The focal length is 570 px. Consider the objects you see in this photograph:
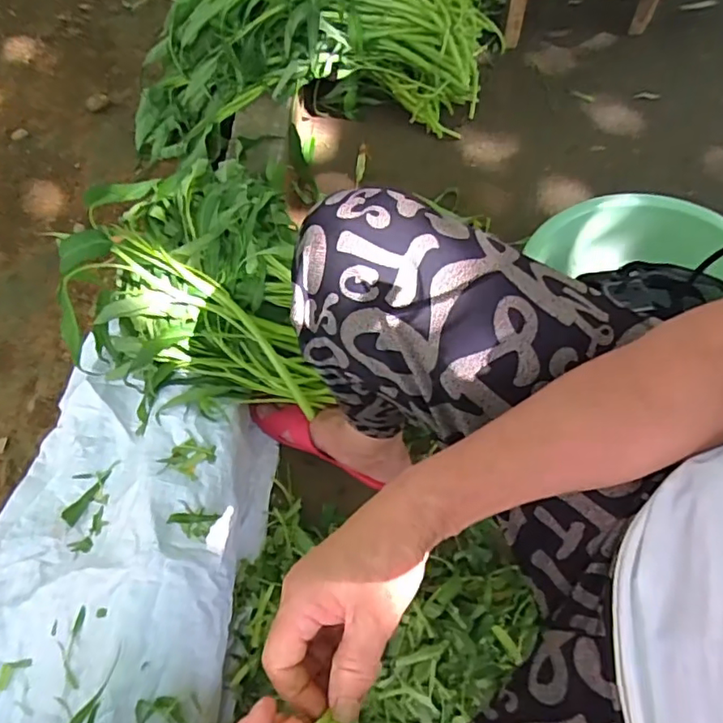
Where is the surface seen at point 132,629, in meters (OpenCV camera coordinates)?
(-0.239, 0.277, 0.599)

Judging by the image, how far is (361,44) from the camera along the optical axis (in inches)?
40.19

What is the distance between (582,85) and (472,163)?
0.30 metres

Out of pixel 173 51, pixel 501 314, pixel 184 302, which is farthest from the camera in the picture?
pixel 173 51

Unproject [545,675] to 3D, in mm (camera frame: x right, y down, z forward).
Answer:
(114, 196, 378)

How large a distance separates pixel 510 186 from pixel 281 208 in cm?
47.9

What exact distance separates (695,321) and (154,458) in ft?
1.85

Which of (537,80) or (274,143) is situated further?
(537,80)

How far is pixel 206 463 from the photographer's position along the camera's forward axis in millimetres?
684

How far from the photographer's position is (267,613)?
69.9 cm

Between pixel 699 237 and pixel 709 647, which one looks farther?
pixel 699 237

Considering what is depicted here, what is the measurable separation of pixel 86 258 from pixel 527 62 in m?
1.00

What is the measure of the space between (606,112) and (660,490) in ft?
3.24

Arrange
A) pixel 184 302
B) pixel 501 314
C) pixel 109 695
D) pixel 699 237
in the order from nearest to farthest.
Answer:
pixel 501 314 → pixel 109 695 → pixel 184 302 → pixel 699 237

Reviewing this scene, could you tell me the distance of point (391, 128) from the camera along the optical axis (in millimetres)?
1136

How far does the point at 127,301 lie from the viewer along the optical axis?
678mm

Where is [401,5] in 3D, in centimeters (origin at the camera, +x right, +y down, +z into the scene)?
(7.0, -63.0, 98.2)

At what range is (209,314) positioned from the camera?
0.70 m

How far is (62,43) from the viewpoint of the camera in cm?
125.2

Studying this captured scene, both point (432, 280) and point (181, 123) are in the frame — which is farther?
point (181, 123)

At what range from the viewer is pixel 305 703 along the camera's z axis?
317mm

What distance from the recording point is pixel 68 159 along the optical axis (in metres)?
1.08

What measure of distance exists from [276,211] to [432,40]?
510mm
